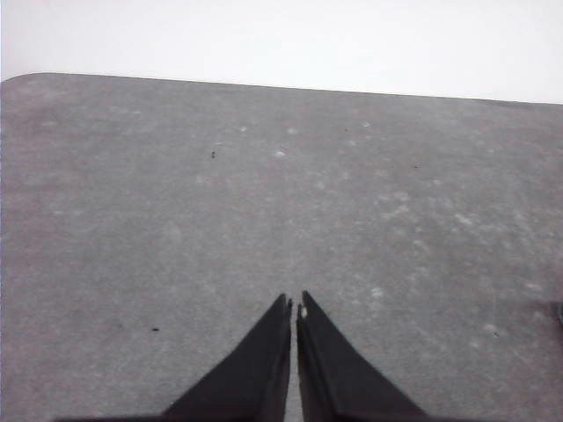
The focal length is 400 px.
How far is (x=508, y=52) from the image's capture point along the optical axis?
2.170 feet

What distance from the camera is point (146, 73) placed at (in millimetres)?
671

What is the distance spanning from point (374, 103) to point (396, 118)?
0.218 ft

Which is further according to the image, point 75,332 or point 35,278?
point 35,278

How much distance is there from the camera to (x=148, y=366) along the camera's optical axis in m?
0.228

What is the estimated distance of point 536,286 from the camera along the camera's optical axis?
310 mm

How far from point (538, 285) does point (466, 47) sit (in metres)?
0.482

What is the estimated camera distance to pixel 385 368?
0.781 feet

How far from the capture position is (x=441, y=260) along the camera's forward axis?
12.90 inches

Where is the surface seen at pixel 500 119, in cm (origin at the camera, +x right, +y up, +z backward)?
(33.1, 14.5, -63.9)

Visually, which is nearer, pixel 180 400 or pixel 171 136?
pixel 180 400

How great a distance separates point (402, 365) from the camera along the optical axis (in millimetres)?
241

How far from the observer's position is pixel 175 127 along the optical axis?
0.514m

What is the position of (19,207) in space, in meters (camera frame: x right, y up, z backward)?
(-0.235, 0.003, -0.345)

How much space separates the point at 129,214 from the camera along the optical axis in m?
0.349

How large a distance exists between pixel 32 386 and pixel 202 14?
1.873ft

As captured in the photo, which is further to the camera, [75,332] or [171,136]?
[171,136]

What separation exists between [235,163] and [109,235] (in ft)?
0.534

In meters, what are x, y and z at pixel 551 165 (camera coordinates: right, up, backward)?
(0.322, 0.056, -0.501)

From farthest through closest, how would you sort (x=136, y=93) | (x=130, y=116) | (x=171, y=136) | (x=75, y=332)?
1. (x=136, y=93)
2. (x=130, y=116)
3. (x=171, y=136)
4. (x=75, y=332)

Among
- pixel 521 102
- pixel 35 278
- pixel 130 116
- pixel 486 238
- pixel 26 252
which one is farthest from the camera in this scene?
pixel 521 102

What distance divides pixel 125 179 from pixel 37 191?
0.075 meters

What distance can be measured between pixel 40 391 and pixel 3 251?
137 mm
